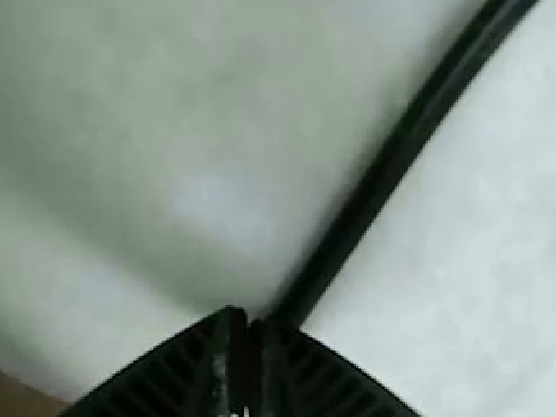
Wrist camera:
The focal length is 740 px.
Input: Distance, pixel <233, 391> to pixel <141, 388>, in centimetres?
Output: 1.8 cm
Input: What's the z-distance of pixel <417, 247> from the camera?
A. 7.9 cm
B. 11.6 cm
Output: B.
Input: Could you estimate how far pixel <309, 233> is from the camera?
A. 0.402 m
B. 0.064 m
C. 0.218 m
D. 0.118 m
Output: D.
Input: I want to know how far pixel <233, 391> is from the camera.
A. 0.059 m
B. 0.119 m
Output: B.
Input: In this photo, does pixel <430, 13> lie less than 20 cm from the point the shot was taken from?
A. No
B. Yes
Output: B.
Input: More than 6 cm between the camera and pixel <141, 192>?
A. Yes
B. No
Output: A.
